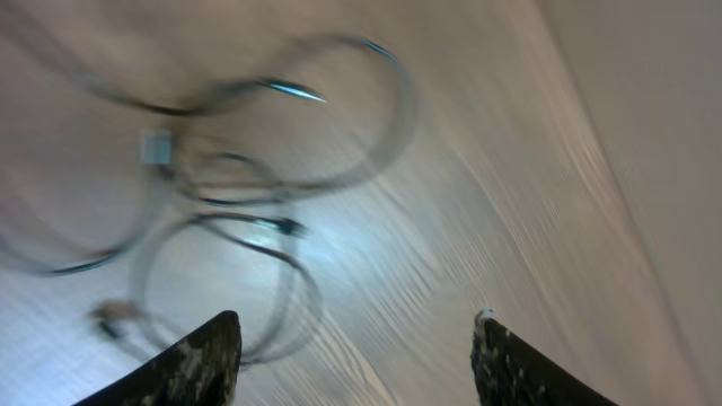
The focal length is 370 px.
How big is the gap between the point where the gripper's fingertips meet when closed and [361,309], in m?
0.282

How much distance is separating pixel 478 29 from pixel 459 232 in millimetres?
214

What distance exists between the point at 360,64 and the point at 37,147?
26.7cm

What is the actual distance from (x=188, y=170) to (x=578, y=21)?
16.43 inches

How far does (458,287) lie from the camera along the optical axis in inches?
15.81

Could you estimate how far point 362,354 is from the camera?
1.225 feet

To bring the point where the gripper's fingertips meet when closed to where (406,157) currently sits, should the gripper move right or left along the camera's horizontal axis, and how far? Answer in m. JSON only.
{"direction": "right", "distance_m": 0.045}

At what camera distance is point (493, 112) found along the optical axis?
0.394 metres

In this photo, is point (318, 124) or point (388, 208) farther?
point (388, 208)

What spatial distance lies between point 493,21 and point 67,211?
0.430 meters

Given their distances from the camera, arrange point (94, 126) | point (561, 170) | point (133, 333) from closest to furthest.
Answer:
point (94, 126) → point (133, 333) → point (561, 170)

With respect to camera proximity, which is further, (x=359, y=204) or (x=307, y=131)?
(x=359, y=204)

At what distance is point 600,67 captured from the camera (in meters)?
0.397

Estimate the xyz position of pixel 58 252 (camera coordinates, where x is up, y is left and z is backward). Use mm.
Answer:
(-38, 237, -282)

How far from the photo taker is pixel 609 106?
41.4 cm

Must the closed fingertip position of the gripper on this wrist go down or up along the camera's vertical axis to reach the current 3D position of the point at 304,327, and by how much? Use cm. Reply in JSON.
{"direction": "down", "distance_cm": 8.5}

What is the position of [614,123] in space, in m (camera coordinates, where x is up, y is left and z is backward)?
(0.093, -0.294, -0.423)

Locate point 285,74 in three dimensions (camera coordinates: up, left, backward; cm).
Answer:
(11.4, 6.7, -32.3)

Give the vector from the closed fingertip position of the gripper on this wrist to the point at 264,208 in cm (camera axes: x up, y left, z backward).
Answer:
(3.0, 8.7, -23.3)

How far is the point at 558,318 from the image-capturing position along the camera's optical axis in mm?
453

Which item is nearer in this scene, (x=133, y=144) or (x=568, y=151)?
(x=133, y=144)

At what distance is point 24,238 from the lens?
275 mm

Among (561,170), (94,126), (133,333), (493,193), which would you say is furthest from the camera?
(561,170)

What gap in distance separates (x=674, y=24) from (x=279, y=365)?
51.6cm

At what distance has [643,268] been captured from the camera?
49.4 centimetres

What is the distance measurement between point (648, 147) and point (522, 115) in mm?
151

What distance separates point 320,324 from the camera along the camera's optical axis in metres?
0.356
